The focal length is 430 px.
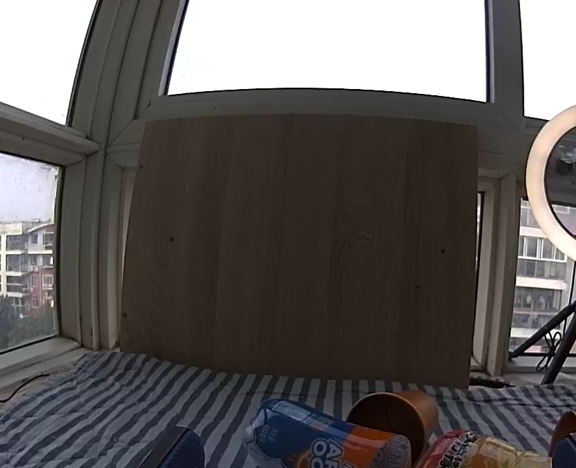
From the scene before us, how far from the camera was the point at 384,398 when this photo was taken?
318 mm

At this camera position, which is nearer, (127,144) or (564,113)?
(564,113)

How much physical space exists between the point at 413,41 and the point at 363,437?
660 millimetres

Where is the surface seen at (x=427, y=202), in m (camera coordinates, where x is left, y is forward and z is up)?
(-0.200, 0.593, 0.049)

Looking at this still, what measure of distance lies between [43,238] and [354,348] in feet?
1.87

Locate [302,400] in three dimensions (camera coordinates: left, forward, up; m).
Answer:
(-0.014, 0.478, -0.196)

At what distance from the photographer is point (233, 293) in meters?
0.62

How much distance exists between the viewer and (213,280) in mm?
631

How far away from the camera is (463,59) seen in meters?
0.66

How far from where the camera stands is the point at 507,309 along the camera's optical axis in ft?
2.03

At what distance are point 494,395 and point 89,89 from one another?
84.8cm

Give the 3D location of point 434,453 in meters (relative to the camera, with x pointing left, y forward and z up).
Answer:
(-0.079, 0.205, -0.123)

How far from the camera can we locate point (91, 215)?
2.363ft

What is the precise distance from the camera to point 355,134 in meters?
0.63

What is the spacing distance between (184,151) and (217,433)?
451 mm

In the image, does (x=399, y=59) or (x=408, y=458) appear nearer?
(x=408, y=458)

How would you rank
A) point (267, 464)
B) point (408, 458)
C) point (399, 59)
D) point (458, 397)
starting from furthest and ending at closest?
1. point (399, 59)
2. point (458, 397)
3. point (267, 464)
4. point (408, 458)

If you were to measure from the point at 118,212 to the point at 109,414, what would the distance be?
0.42m

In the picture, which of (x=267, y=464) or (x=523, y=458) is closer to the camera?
(x=523, y=458)

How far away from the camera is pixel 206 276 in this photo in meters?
0.63

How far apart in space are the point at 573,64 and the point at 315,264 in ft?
2.07

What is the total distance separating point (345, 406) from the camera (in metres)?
0.46

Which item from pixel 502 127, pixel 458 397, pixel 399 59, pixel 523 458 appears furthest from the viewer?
pixel 399 59
